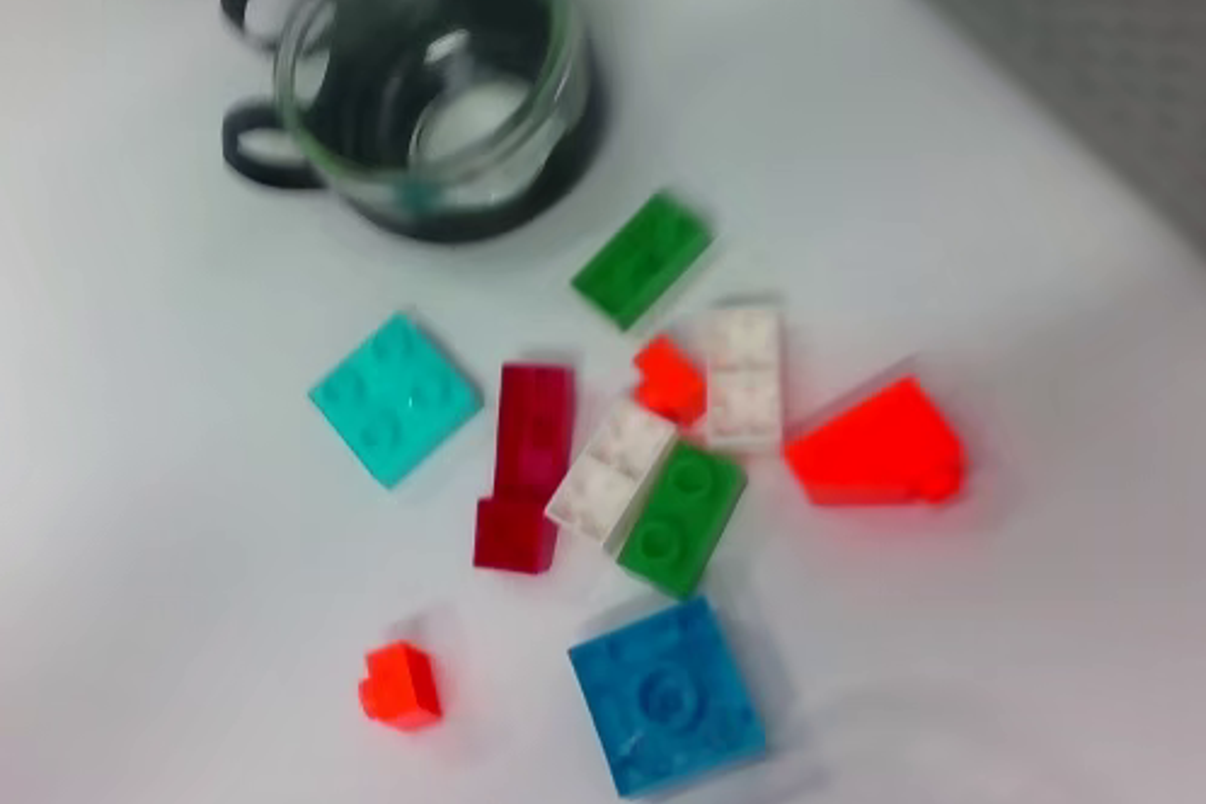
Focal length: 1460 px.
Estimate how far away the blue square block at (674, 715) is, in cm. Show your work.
Real size ≈ 3.1 cm
Edges: (641, 620), (695, 773)
Size in pixels = sqrt((695 - 641)^2 + (773 - 620)^2) = 162 px
Distance from the camera = focal length * real size / size in pixels = 1460 * 3.1 / 162 = 27.9 cm
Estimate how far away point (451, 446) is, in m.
0.35
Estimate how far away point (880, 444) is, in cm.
30.3
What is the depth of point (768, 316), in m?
0.33
